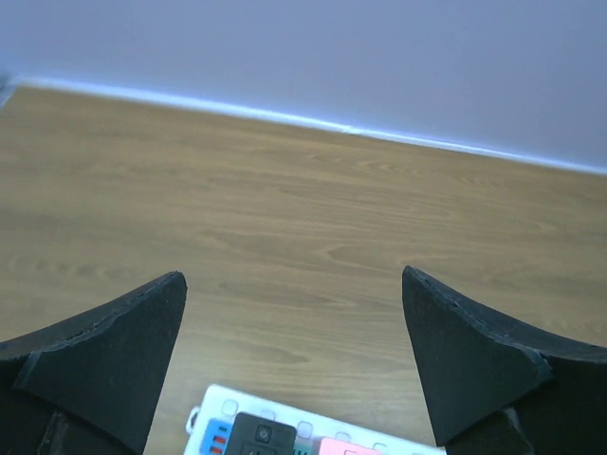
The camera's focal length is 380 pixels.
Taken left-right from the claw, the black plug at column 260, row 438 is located 36mm to the left.
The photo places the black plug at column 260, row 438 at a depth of 338mm.
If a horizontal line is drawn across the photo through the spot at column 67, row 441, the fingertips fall above it.
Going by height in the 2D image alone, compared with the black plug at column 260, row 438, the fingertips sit higher.
